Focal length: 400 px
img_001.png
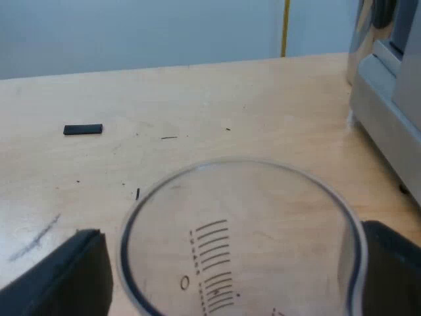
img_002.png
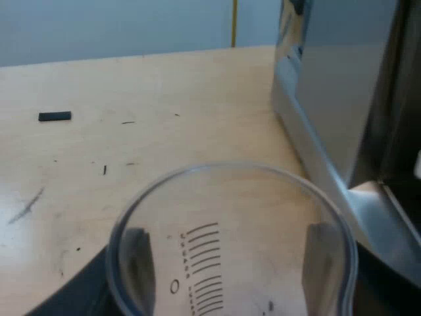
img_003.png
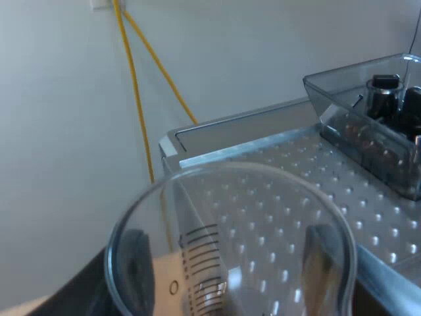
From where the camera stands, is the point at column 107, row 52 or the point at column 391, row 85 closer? the point at column 391, row 85
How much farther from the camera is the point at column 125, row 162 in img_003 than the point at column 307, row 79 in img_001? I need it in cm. 71.0 cm
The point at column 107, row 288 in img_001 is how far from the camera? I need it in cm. about 12.2 cm
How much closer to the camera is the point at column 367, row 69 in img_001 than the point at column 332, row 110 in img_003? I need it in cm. 9.9 cm
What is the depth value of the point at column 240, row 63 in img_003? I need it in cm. about 106.1 cm
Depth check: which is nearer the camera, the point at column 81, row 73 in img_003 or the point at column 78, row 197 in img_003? the point at column 81, row 73 in img_003
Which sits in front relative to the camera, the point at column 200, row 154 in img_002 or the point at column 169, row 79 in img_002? the point at column 200, row 154 in img_002
